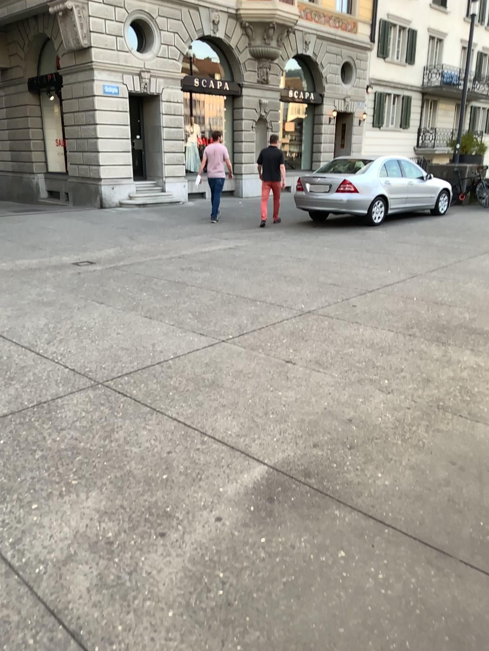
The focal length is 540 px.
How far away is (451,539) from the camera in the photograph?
2076 millimetres

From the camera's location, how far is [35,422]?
9.84ft

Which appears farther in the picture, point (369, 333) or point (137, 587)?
point (369, 333)

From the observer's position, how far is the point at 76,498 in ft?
7.64

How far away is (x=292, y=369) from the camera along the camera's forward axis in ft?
12.3

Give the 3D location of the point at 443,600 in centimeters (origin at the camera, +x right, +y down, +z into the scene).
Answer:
(65, 91, 179)

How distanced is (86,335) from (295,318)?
1.81 metres

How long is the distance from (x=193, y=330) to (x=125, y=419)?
1.61 metres

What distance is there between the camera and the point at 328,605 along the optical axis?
177 centimetres

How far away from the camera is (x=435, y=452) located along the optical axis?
2668 millimetres

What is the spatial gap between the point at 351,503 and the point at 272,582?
0.57 m

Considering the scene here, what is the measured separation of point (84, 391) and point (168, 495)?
4.14ft

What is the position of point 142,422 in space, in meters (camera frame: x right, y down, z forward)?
(-0.57, 0.54, 2.99)

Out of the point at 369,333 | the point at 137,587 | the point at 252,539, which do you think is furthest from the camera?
the point at 369,333

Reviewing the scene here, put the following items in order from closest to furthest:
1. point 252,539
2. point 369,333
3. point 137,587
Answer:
1. point 137,587
2. point 252,539
3. point 369,333

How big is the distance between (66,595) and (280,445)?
1250 millimetres

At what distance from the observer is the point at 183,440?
2801mm

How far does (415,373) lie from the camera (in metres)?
3.63

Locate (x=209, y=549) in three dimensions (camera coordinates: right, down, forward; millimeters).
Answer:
(-137, 845, 2027)

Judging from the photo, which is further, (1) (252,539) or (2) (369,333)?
(2) (369,333)

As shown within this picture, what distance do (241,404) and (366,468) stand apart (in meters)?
0.91

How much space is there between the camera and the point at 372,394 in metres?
3.33
